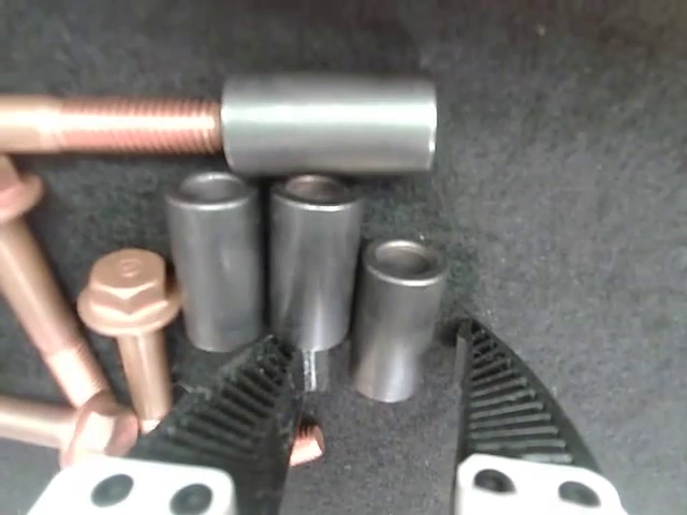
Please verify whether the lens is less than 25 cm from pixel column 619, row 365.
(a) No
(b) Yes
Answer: b
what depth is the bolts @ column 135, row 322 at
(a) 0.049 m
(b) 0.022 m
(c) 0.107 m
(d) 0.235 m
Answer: c
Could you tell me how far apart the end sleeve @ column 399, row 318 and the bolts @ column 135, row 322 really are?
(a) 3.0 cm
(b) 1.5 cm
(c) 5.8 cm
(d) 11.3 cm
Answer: c
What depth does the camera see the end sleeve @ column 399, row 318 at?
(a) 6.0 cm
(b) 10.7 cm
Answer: b
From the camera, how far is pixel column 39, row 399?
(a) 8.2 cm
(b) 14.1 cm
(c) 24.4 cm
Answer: b
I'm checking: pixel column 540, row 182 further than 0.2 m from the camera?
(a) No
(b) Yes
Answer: a
